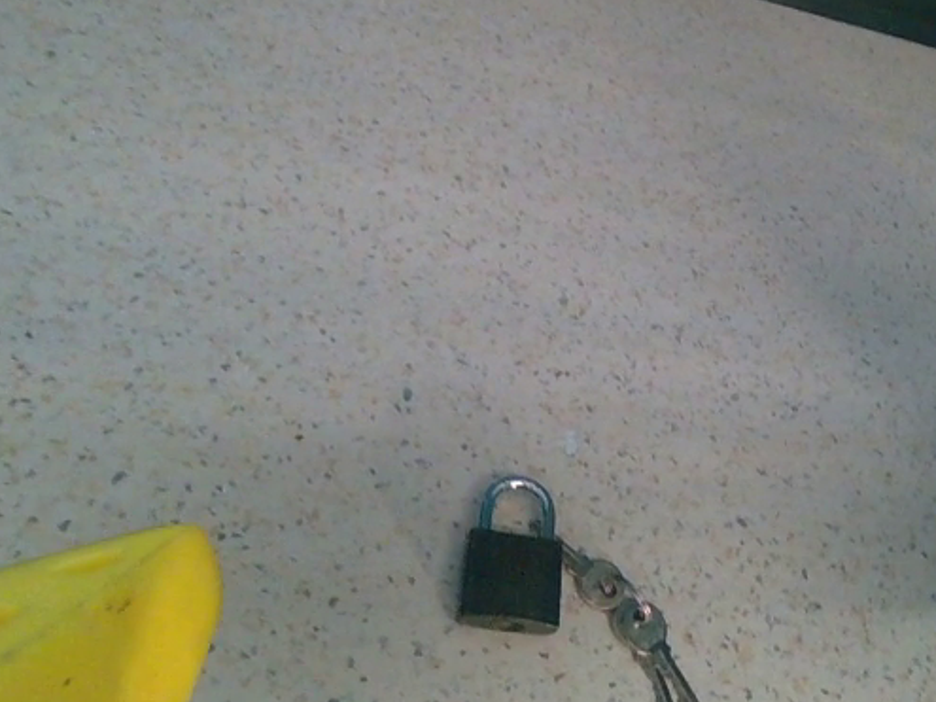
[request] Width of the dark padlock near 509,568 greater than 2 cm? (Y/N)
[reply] Y.
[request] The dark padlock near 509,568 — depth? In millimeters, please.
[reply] 233 mm, roughly.
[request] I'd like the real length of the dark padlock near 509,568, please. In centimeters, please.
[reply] My estimate is 5 cm.
